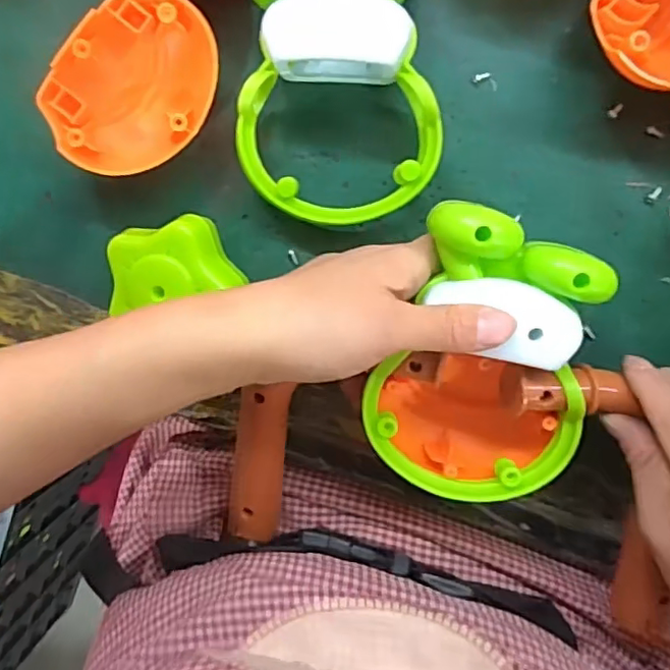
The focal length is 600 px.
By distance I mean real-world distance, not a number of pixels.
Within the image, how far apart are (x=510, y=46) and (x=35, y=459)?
292 millimetres

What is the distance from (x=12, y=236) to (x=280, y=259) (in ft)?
0.523

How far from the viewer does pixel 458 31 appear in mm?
304

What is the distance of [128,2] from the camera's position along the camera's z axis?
0.282 m

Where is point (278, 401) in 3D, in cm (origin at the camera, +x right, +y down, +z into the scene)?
(-2.9, 3.3, 30.0)

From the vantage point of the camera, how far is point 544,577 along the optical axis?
0.334 metres

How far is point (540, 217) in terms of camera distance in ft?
1.021

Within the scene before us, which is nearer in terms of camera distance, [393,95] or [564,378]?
[564,378]

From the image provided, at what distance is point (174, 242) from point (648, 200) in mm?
236

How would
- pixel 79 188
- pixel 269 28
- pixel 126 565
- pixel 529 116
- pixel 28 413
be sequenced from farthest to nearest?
pixel 126 565, pixel 79 188, pixel 529 116, pixel 269 28, pixel 28 413

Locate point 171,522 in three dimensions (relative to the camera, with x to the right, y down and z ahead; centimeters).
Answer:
(-10.0, 11.3, 36.0)

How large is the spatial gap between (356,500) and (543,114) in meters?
0.226

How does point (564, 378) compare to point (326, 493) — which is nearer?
point (564, 378)

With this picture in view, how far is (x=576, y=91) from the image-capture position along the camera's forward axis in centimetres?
30.2

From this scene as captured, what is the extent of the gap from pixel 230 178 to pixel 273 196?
0.130 ft

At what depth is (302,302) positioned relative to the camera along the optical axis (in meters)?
0.229

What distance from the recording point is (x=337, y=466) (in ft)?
1.100

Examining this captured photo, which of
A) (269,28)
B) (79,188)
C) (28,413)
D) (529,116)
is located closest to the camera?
(28,413)

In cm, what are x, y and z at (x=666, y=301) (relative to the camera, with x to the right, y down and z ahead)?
(16.7, -1.7, 31.3)

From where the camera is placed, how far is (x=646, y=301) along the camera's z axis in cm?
31.4

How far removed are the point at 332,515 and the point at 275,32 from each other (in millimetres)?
252

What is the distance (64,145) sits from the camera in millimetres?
286

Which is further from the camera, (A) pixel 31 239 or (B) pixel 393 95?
(A) pixel 31 239
